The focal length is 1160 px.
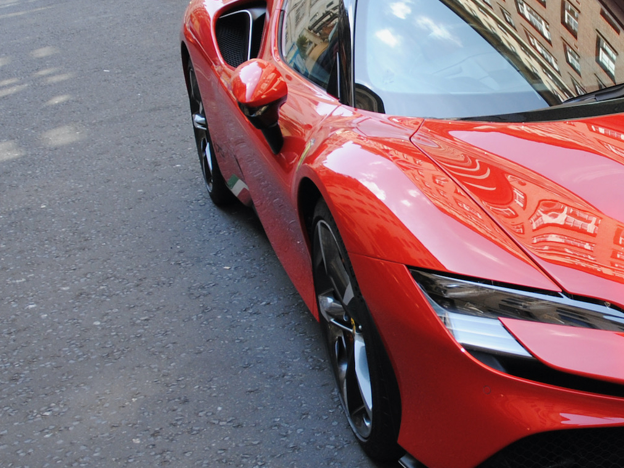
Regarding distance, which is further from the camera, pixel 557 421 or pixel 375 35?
pixel 375 35

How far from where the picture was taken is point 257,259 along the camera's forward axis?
485 centimetres

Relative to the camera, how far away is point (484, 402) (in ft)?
7.58

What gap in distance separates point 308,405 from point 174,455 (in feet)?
1.40

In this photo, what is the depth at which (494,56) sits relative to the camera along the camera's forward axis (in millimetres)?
3195

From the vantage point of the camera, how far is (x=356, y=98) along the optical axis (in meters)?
3.32

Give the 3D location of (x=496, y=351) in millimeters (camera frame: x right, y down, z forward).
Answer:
(365, 232, 2274)

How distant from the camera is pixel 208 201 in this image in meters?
5.76

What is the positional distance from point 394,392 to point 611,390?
689 millimetres

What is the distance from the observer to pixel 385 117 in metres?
3.14

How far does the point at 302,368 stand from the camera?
380 cm

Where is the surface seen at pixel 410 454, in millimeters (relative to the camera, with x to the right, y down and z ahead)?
(233, 516, 2705)

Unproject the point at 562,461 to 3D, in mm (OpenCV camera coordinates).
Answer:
(496, 451, 2269)

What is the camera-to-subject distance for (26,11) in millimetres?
14831

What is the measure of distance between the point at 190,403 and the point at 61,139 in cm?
418

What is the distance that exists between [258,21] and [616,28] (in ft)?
6.83

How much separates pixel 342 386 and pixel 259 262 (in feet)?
5.41

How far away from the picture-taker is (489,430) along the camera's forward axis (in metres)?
2.32

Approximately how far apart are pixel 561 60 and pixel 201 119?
9.09 feet
